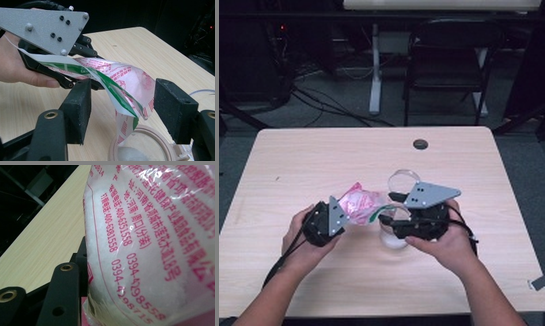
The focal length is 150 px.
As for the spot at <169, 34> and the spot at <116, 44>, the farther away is the spot at <169, 34>.
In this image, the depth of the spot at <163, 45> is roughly fifty-six centimetres.
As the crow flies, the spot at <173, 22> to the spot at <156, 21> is sixteen centimetres.
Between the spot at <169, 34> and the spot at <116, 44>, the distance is one hundred twenty-one centimetres.
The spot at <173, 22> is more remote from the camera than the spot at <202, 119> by one hundred thirty-seven centimetres.
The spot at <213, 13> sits one hundred sixty-four centimetres from the camera.
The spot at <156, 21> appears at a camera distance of one hundred forty-nine centimetres.
